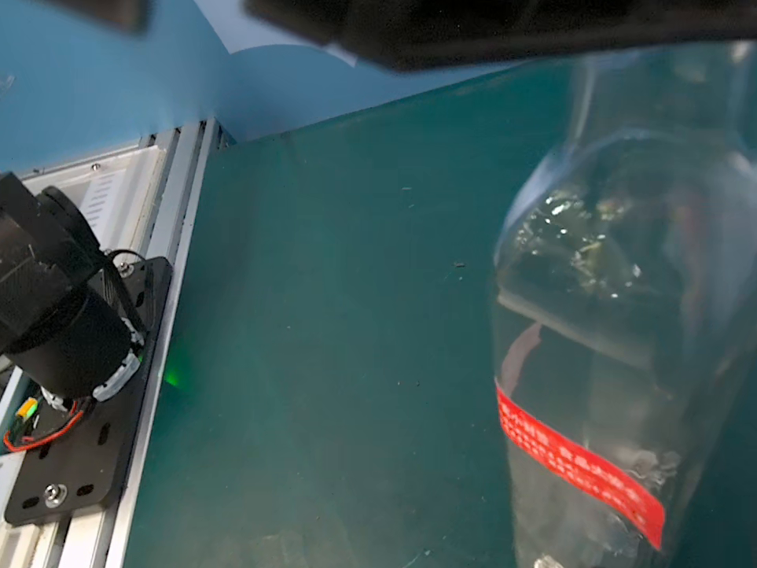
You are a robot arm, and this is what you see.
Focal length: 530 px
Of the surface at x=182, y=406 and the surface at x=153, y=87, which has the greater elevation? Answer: the surface at x=153, y=87
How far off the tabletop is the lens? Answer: 11 inches
